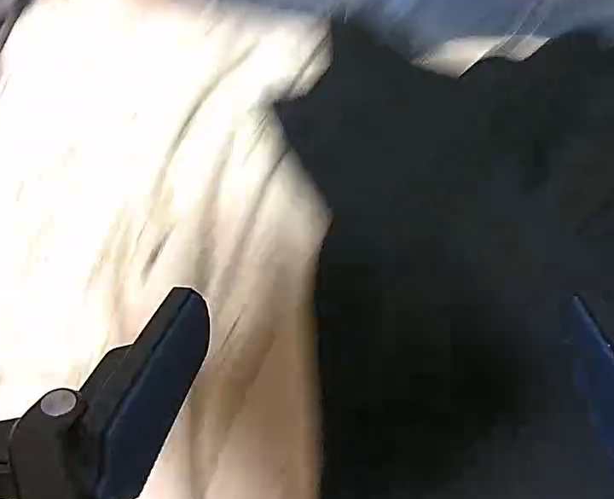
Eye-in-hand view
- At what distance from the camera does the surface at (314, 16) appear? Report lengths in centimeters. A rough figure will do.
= 34
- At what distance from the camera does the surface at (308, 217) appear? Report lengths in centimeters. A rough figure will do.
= 29
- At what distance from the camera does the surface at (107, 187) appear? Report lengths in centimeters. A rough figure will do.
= 27
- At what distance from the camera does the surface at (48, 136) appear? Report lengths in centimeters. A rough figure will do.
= 28
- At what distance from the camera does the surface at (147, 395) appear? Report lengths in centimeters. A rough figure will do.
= 9
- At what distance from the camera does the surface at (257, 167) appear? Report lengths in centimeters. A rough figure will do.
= 30
